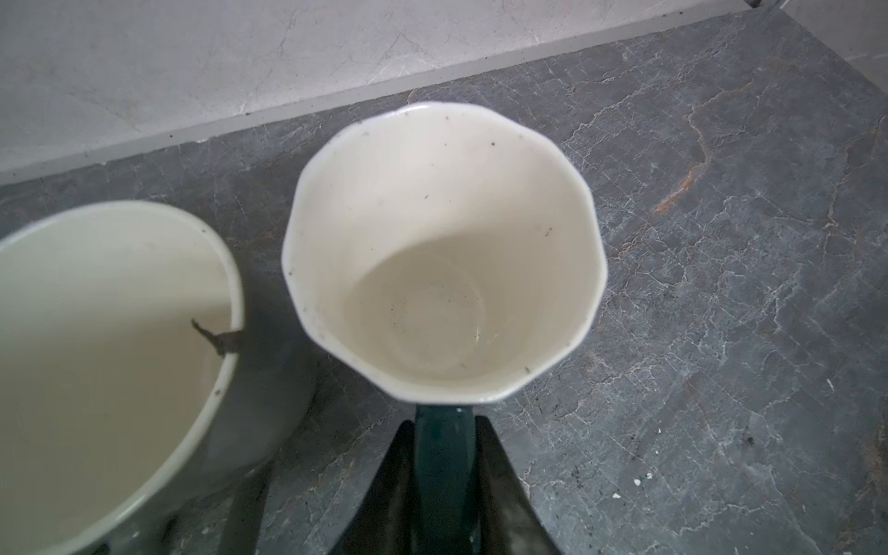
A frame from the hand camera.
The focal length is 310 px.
Relative to my fingertips, how far to the side is the handle located at [451, 503]?

2mm right, approximately.

At what distance from the camera does the handle located at [451, 503] appear?

68mm, roughly.

